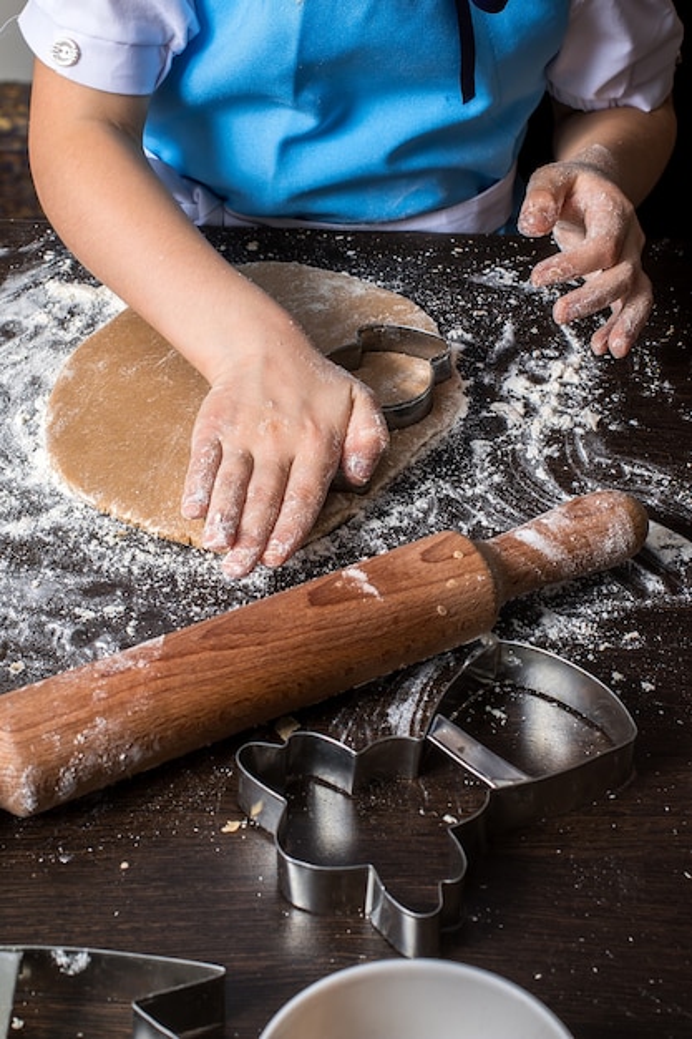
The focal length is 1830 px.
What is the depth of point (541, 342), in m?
1.119
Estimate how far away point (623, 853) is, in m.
0.816
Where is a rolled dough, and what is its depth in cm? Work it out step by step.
Location: (163, 400)
Edge pixels: (47, 447), (435, 331)
Size in pixels = √((435 − 47)² + (447 − 331)²) = 405 px
Actual size ≈ 23.0 cm
Distance = focal length × actual size ÷ size in pixels = 1830 × 23.0 ÷ 405 = 103.9 cm
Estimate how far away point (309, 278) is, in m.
1.140
